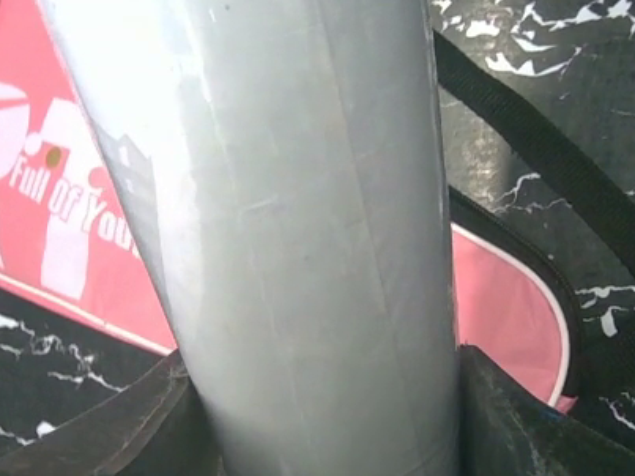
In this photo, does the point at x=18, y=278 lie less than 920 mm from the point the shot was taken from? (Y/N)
Y
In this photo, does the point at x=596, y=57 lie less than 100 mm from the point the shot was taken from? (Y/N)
N
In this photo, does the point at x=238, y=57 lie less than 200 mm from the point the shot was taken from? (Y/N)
Y
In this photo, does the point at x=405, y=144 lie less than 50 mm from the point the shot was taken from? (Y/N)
N
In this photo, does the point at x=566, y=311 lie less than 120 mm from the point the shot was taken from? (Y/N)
N
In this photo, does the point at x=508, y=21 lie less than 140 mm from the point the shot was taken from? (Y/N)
N
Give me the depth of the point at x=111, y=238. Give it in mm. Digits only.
357
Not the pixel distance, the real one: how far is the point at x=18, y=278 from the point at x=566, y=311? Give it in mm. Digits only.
291
